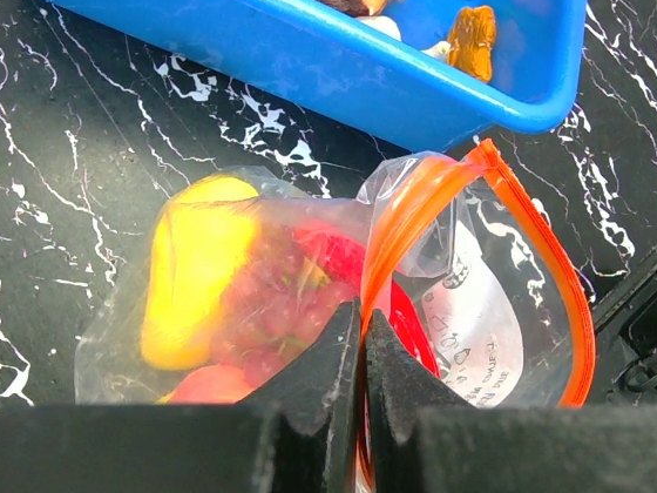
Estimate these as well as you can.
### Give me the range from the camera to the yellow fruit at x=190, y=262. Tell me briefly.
The camera is separated from the yellow fruit at x=190, y=262 by 0.279 m.

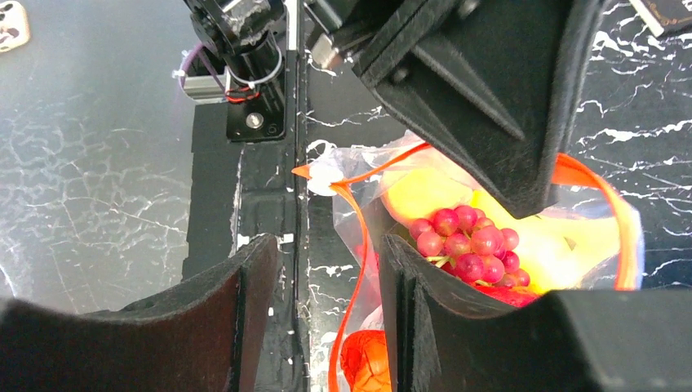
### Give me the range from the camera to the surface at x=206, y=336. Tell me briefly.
The camera is separated from the surface at x=206, y=336 by 0.071 m.

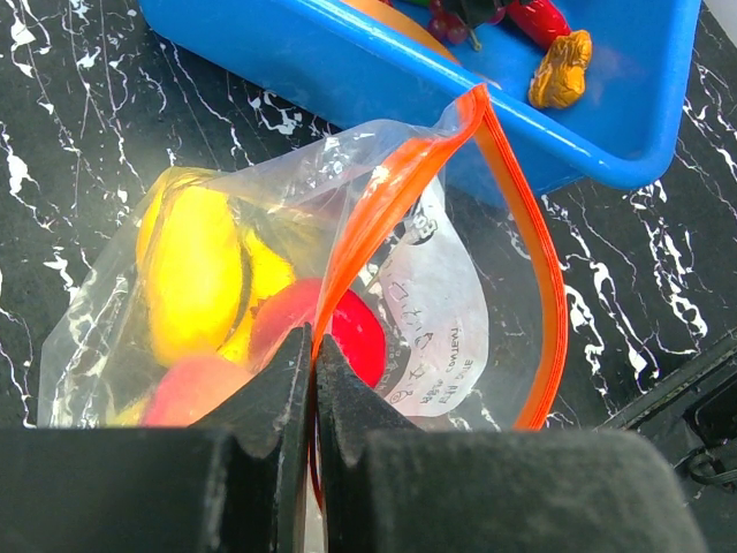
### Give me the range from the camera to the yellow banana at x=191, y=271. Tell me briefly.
The camera is separated from the yellow banana at x=191, y=271 by 0.269 m.

